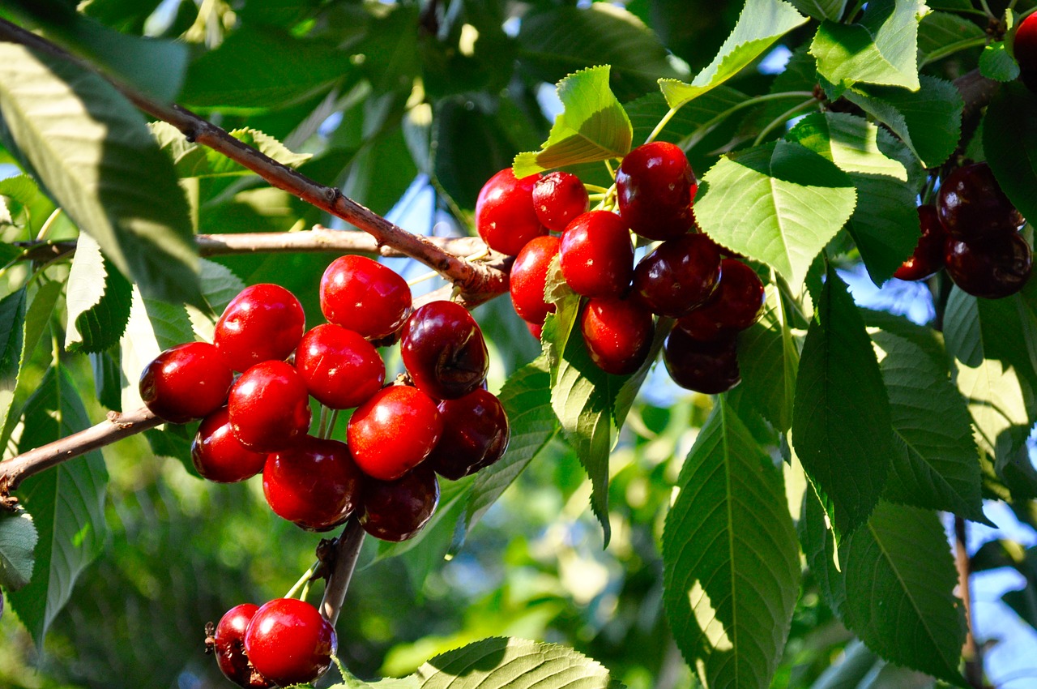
<question>Guess how far the cherry cluster at x=614, y=266 is from the lens. Use meters. A rough figure will do.</question>
<answer>0.29</answer>
<question>the camera and the cherry at x=656, y=191 more than 0.6 m apart? Yes or no?</question>
<answer>no</answer>
<question>Does the spot at pixel x=4, y=71 sit beyond the 0.1 m mark from the camera? Yes or no?</question>
<answer>yes</answer>
<question>Tell me how far into the scene the spot at pixel x=489, y=422 sits, measured from the camera. Use meters. A rough figure will do.</question>
<answer>0.30</answer>
<question>How far is it from the spot at pixel x=125, y=173 over to the cherry at x=656, y=191? Use meters. A rough figure will do.</question>
<answer>0.13</answer>
